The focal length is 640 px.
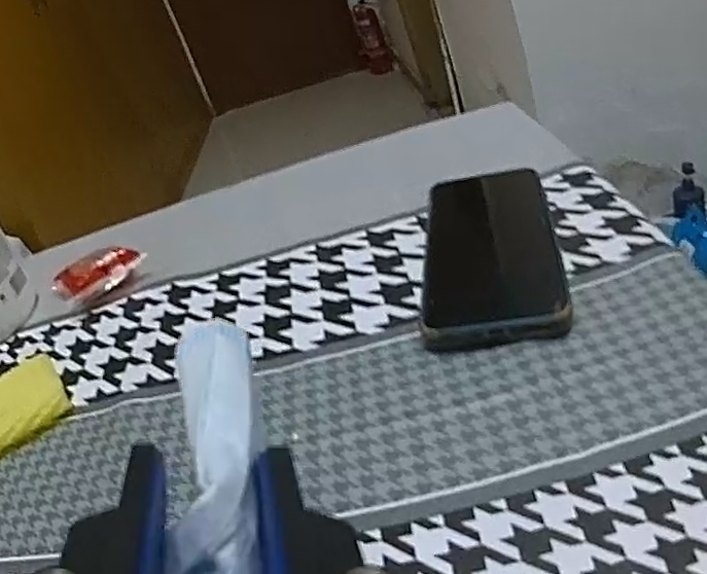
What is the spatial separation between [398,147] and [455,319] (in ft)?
0.881

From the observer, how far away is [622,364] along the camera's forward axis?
0.265 meters

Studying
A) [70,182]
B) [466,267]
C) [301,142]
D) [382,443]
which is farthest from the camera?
[301,142]

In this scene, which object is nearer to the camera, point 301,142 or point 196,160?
point 301,142

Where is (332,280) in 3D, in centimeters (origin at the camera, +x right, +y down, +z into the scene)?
(-1.3, -0.4, 39.1)

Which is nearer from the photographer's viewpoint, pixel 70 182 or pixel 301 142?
pixel 70 182

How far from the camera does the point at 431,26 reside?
264.4cm

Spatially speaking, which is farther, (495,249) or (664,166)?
(664,166)

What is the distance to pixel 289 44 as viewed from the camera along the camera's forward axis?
3699 millimetres

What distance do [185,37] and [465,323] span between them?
3813 millimetres

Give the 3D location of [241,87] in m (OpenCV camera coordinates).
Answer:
(-0.675, -1.267, 3.823)

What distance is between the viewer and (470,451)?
0.250 meters

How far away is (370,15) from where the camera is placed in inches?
137.13

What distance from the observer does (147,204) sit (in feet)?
7.815

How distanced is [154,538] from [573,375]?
0.223 metres

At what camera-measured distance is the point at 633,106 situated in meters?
1.313

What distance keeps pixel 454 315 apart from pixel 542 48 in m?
1.127

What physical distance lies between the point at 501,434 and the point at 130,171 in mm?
2283

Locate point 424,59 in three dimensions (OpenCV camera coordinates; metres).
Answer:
(0.358, -1.028, 2.748)

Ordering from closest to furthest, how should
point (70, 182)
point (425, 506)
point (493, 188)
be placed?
point (425, 506)
point (493, 188)
point (70, 182)

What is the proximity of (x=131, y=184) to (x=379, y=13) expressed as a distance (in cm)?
201.8

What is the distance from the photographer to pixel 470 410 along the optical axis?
27.0 centimetres

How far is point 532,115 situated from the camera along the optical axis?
1.357 meters
